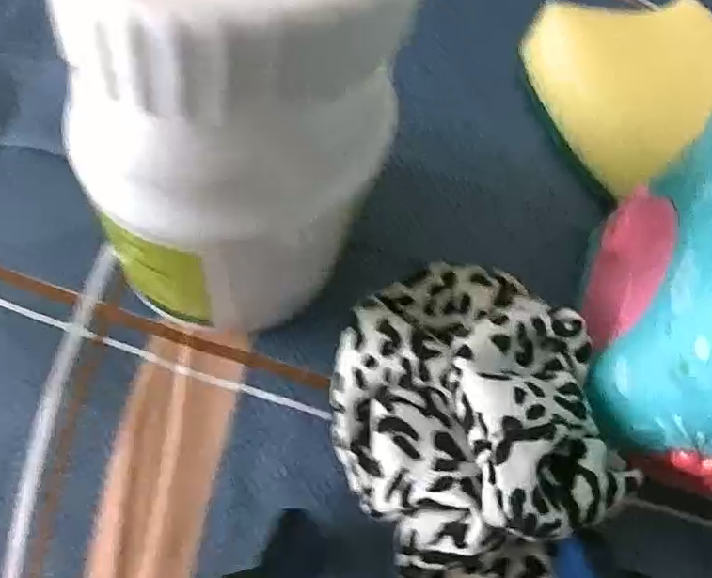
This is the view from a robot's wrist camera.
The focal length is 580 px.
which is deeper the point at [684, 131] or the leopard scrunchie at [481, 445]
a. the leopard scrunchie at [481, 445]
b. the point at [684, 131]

b. the point at [684, 131]

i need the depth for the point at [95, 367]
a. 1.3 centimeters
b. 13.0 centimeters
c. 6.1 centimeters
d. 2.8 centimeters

b. 13.0 centimeters

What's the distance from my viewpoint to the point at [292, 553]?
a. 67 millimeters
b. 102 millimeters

b. 102 millimeters

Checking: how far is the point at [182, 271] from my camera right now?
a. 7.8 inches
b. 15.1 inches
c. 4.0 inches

c. 4.0 inches

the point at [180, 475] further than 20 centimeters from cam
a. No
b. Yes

a. No

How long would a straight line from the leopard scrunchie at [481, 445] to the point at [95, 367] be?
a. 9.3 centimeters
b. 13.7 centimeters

a. 9.3 centimeters

